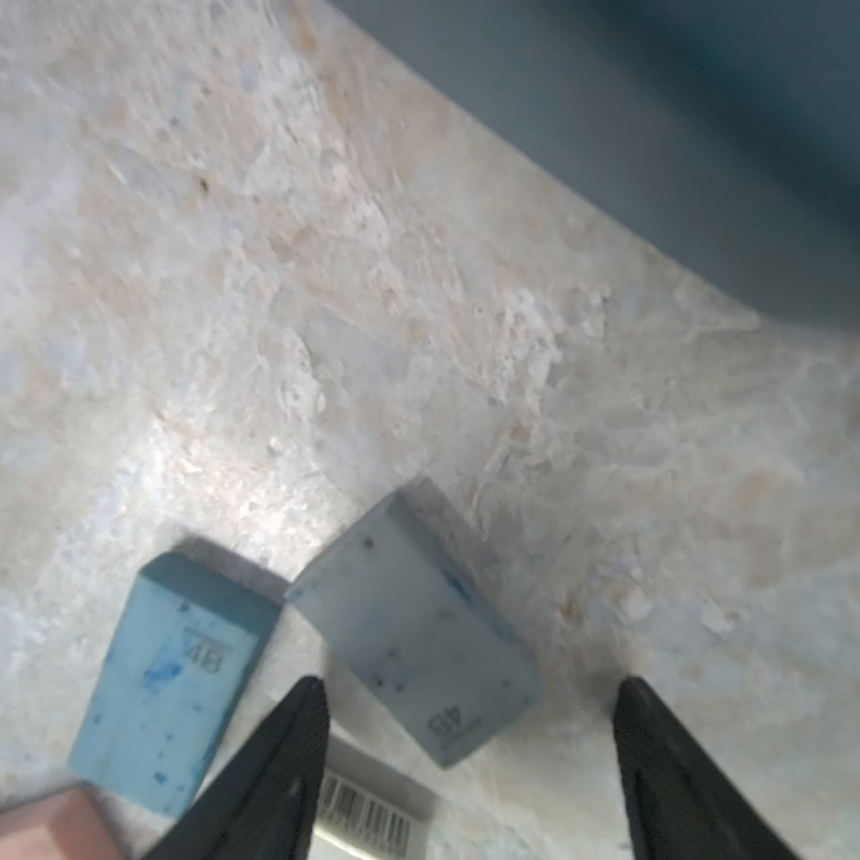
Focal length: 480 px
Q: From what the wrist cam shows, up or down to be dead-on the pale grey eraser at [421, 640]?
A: Shift up.
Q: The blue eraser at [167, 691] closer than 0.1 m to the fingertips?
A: Yes.
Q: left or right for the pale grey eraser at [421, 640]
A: Left, no doubt.
